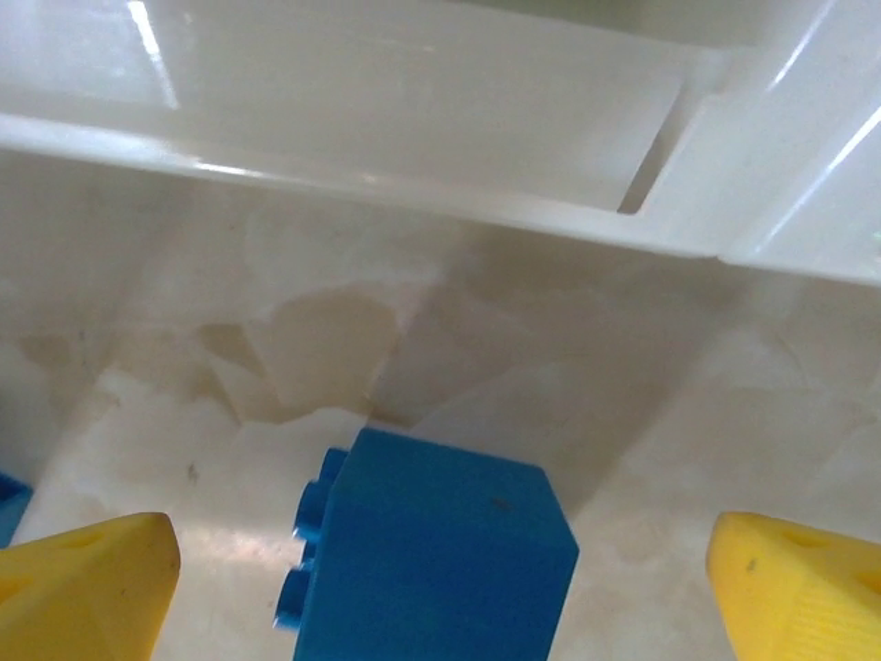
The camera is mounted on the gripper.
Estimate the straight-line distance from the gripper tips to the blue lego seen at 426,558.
About 1.3 centimeters
